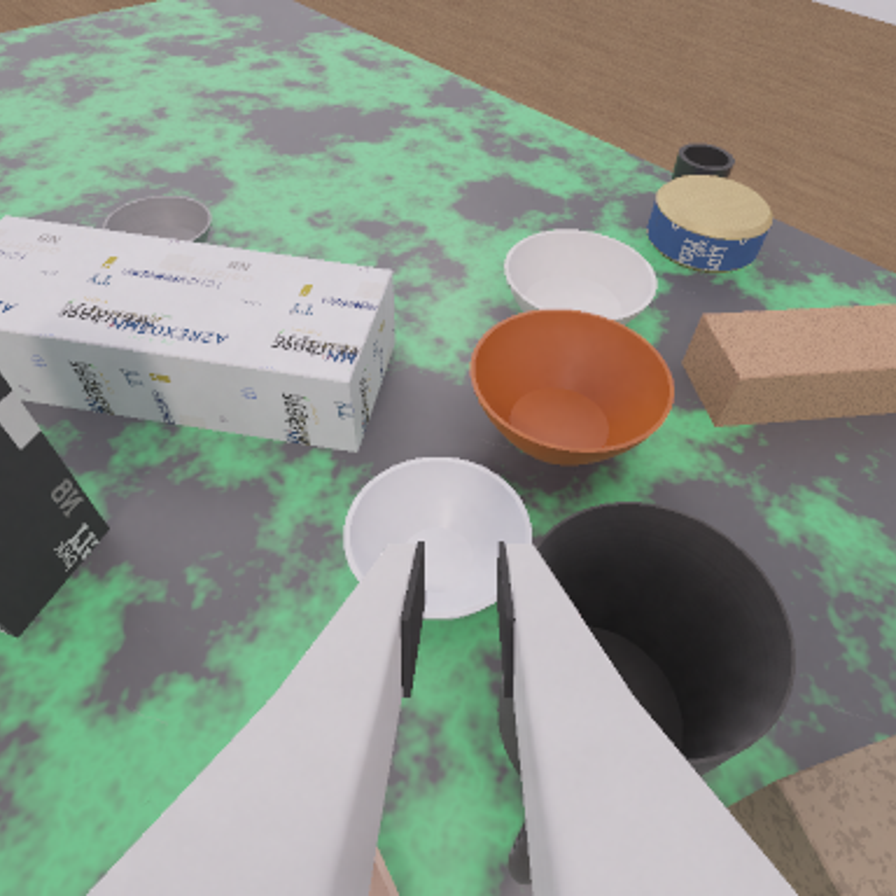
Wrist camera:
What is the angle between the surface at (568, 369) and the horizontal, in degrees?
54 deg.
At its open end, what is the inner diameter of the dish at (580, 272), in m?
0.09 metres.
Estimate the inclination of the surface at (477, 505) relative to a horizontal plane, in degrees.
46 deg.
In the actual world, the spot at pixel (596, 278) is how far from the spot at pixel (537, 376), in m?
0.12 metres.
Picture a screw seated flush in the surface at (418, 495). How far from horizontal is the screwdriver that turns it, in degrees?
44 deg.
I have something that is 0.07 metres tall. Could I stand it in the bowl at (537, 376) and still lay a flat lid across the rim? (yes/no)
No.
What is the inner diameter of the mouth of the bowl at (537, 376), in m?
0.10 metres.
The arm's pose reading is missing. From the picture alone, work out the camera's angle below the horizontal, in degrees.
51 deg.
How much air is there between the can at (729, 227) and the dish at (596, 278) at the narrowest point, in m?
0.05 metres.
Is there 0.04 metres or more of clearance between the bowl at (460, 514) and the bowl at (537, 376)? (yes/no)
No.
